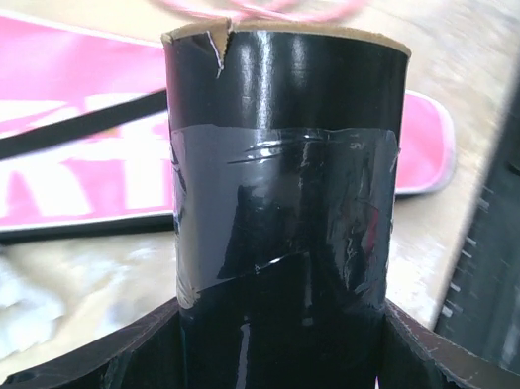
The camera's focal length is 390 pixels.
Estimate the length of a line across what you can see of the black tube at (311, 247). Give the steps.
Actual size ≈ 5.6 cm
Edges: (177, 247), (387, 247)
Size in the image = 387 − 177 = 210 px
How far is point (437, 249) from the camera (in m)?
0.351
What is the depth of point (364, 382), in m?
0.113
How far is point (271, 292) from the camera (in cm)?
9.2
